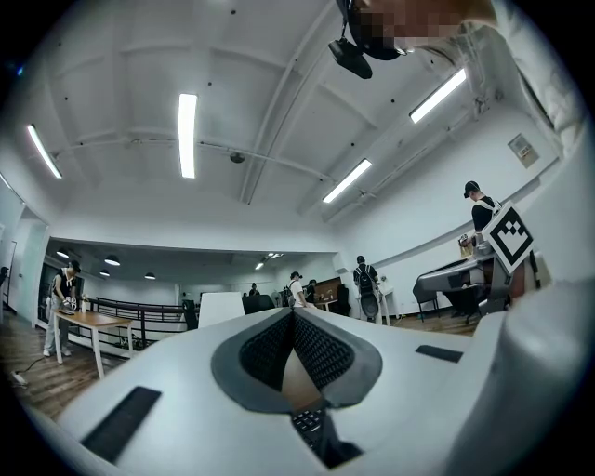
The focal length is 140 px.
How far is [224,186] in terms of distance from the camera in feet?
10.000

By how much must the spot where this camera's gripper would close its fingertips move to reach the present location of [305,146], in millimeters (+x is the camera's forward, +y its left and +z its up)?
(2317, -164, 1831)

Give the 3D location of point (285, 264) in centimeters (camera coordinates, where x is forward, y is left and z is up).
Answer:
(607.9, 46.8, -116.2)

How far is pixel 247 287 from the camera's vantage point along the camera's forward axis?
17.150ft

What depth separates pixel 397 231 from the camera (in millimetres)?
3037

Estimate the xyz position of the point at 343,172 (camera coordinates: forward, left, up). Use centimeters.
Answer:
(301.0, -109.7, 153.8)

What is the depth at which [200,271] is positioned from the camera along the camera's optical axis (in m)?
4.722

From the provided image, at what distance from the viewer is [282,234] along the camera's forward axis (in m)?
3.708

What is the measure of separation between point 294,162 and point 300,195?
1.136 meters

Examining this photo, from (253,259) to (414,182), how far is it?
19.622 feet

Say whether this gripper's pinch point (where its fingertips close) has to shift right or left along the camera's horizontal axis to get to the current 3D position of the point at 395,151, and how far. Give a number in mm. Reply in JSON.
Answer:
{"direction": "right", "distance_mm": 2179}

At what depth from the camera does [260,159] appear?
254.1 cm

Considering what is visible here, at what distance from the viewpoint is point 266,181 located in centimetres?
291.3

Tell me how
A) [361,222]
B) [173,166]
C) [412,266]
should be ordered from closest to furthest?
[173,166], [412,266], [361,222]

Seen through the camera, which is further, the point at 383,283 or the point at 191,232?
the point at 383,283

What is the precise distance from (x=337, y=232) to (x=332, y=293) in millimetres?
2263

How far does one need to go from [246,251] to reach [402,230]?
12.288ft

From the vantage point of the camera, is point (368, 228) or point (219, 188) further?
point (368, 228)

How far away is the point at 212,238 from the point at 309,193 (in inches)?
105.69

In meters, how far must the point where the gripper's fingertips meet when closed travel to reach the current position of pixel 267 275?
5.907

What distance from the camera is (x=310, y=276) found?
6.099 metres

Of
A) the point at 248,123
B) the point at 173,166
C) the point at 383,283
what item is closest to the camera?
the point at 248,123

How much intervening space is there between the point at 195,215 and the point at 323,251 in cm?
352.6

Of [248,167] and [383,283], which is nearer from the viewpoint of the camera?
[248,167]

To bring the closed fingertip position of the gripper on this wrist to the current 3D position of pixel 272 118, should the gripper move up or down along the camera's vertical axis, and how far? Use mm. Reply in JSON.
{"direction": "up", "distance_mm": 2038}

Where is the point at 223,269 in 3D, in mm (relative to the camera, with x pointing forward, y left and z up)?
(5070, 2856, -1218)

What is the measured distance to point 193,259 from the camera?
4.749m
